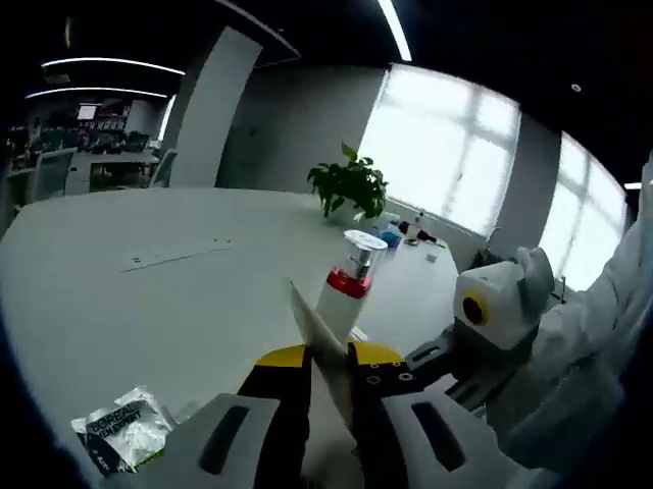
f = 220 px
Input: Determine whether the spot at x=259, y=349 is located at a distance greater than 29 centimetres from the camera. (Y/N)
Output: N
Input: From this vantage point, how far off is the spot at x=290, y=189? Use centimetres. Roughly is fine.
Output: The spot at x=290, y=189 sits about 285 centimetres away.
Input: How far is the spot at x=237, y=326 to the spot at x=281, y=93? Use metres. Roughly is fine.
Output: 3.54 metres
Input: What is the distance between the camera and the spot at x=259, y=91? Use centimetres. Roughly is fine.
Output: About 285 centimetres from the camera.
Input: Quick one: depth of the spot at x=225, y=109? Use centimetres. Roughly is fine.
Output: It's about 221 centimetres away.
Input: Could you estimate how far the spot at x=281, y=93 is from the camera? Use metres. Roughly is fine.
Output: 2.70 metres.
